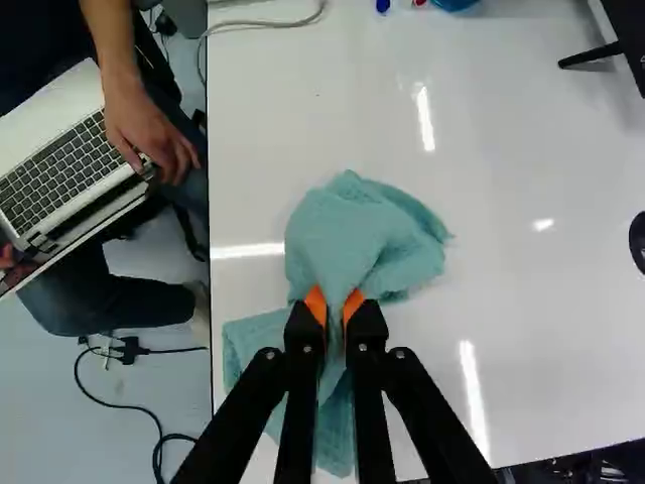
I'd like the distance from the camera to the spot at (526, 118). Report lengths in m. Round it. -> Depth: 0.28 meters.
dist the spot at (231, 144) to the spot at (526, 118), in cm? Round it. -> Just about 35 centimeters.
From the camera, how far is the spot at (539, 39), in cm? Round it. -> Depth: 30 centimeters.
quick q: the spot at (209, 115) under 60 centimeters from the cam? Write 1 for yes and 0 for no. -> 1
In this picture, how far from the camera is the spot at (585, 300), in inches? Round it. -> Maybe 9 inches.
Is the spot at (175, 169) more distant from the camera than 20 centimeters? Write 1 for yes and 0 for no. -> 1
